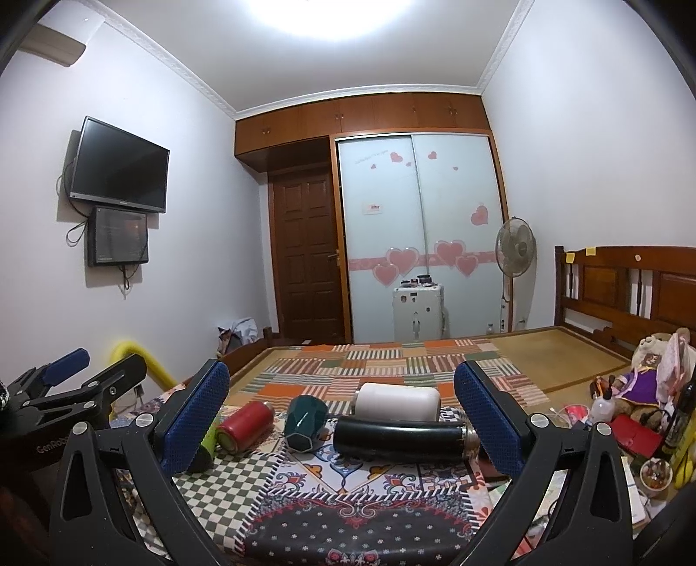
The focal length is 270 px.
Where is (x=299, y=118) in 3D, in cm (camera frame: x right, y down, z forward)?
(-39.6, -164.2, 219.8)

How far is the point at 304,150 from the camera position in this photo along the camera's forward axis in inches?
96.88

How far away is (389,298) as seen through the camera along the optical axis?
7.508 ft

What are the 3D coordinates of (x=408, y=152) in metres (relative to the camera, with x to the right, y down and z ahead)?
(0.608, -1.208, 2.119)

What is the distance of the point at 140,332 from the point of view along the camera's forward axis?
3.911 ft

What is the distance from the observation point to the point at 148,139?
3.848 feet

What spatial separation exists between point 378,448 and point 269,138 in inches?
105.47

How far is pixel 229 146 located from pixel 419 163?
1815 mm

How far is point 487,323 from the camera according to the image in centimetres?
214.0

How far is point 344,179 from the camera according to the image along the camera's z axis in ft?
7.395

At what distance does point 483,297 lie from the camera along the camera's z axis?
2.133 m

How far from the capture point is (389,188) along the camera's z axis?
2.193m

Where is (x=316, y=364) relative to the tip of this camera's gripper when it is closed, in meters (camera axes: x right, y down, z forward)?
(-0.115, 0.330, 1.146)

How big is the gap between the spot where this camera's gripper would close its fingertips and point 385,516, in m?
0.244

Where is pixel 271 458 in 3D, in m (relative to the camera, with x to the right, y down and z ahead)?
(-0.107, 0.264, 0.350)

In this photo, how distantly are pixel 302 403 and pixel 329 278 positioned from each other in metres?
2.552

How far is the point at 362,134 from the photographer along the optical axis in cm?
213.4

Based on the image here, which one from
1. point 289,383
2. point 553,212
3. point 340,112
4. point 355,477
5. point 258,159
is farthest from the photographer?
point 258,159

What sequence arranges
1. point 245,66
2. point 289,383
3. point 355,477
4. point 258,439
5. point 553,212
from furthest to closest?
point 245,66
point 553,212
point 289,383
point 258,439
point 355,477

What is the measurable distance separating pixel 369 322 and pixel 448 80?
2.440 m

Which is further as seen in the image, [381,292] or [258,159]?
[258,159]

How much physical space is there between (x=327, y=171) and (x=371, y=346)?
2.157 m

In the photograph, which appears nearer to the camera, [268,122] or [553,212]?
[553,212]

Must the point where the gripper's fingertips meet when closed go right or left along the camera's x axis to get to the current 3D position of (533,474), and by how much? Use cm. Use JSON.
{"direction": "right", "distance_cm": 4.7}

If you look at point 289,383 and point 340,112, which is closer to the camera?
point 289,383

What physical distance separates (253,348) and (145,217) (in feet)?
3.215

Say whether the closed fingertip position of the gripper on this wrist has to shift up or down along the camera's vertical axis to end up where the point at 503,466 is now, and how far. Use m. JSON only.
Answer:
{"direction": "down", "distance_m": 0.021}
